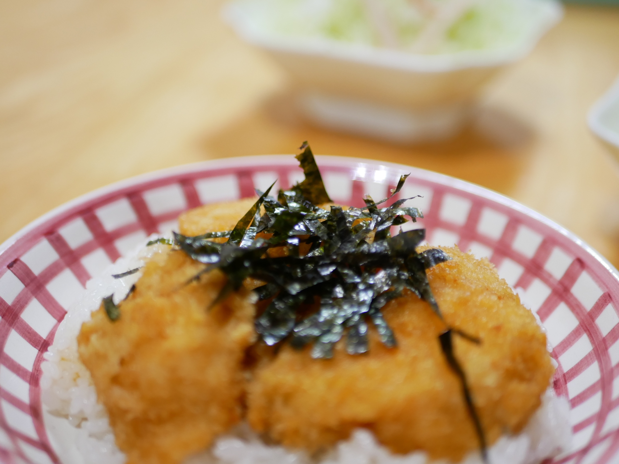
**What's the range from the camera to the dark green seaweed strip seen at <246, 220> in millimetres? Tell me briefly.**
185mm.

